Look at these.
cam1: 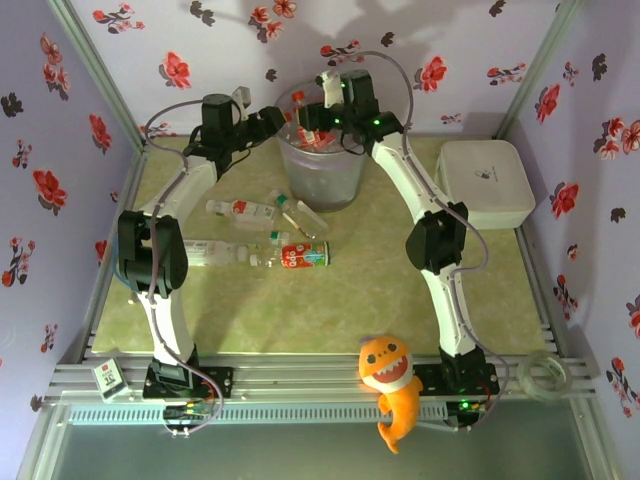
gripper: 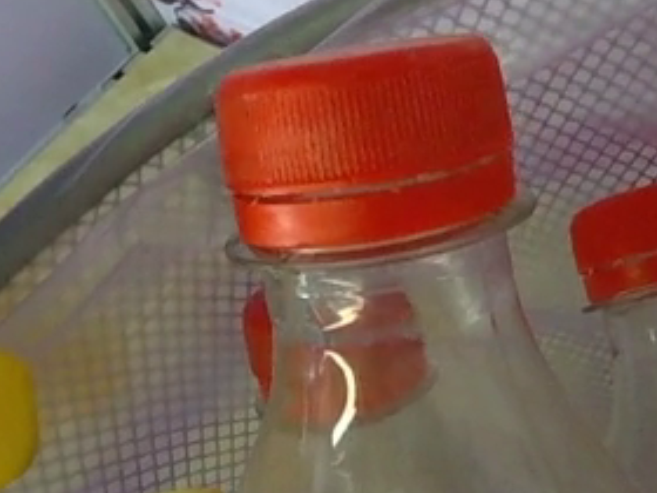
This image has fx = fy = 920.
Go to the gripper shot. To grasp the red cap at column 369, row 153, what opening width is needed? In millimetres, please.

About 17mm

